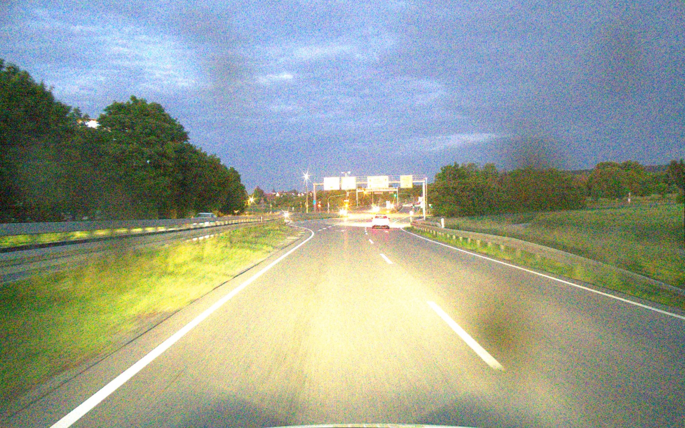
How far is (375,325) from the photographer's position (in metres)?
7.75

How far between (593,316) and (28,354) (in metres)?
7.35

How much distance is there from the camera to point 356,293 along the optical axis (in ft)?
35.2

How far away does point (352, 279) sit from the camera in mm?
12992

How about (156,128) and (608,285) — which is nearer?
(608,285)

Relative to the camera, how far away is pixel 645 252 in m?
15.6

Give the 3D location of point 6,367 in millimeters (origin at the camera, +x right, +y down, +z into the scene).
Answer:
(-3170, 1391, 5339)

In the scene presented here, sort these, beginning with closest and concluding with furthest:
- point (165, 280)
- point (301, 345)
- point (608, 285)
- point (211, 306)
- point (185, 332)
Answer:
point (301, 345) < point (185, 332) < point (211, 306) < point (165, 280) < point (608, 285)

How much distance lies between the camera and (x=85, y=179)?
5486 centimetres

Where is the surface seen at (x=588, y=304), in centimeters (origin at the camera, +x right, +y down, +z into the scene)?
(398, 147, 951)

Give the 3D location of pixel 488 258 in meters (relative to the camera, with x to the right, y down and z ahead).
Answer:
(4.70, 1.52, 19.28)

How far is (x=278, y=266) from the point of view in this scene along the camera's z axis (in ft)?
52.2

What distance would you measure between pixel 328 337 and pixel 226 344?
125cm

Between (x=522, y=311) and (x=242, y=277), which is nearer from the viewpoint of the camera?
(x=522, y=311)

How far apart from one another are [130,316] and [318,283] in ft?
15.5

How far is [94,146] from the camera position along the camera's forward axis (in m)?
56.7

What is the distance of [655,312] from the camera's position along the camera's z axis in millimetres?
8789

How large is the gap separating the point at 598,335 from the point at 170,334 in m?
5.34

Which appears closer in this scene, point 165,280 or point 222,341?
point 222,341

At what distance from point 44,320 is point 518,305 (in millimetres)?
6879

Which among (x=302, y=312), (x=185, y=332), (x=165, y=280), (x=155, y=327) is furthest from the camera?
(x=165, y=280)

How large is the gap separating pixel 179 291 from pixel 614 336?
7.16 meters

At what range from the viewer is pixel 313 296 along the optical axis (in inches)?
405
